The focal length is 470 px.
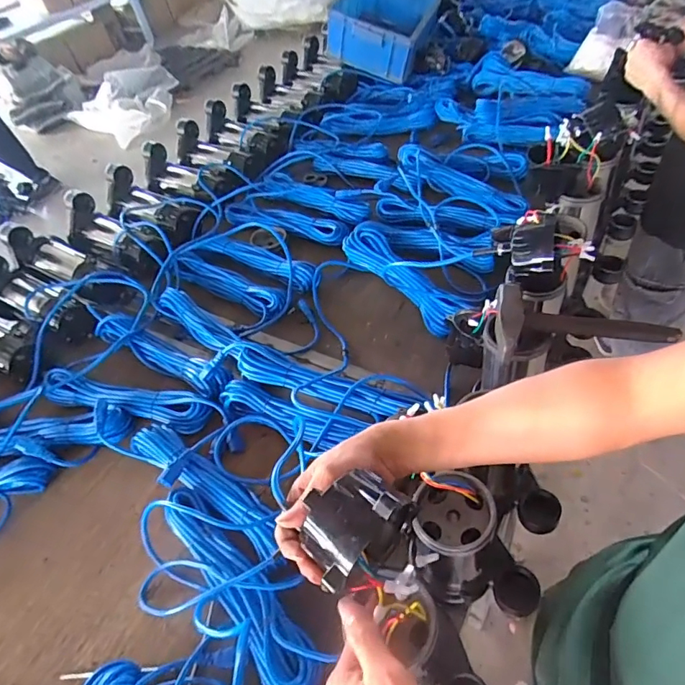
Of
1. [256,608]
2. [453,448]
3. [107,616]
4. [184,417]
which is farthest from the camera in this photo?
[184,417]

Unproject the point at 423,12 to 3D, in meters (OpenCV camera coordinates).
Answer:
(0.323, -1.271, 1.897)

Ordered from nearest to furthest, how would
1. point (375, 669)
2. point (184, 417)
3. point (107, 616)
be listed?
point (375, 669), point (107, 616), point (184, 417)

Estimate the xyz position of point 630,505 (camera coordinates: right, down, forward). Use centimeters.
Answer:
(91.7, 51.9, 139.0)

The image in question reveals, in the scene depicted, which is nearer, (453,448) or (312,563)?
(312,563)

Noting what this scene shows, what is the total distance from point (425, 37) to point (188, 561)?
79.08 inches

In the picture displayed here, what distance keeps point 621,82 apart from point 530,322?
0.762 metres

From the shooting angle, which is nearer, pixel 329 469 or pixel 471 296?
pixel 329 469

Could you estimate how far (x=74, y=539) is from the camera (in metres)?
0.765

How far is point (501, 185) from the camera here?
1.187 m

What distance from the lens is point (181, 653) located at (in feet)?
2.034

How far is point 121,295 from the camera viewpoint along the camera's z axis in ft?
3.801

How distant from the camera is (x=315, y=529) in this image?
1.253 feet

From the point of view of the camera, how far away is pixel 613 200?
1082 millimetres

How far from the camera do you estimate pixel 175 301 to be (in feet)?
3.438

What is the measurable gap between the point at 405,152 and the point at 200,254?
0.601 metres

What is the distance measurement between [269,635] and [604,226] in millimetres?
1056

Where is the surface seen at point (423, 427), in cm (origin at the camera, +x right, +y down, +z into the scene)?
(8.1, 8.4, 45.4)

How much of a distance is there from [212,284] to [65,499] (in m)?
0.518

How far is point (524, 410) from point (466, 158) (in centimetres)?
102.0

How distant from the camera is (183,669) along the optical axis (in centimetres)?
59.6

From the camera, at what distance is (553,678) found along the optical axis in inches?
15.84

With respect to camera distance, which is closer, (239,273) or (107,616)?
(107,616)
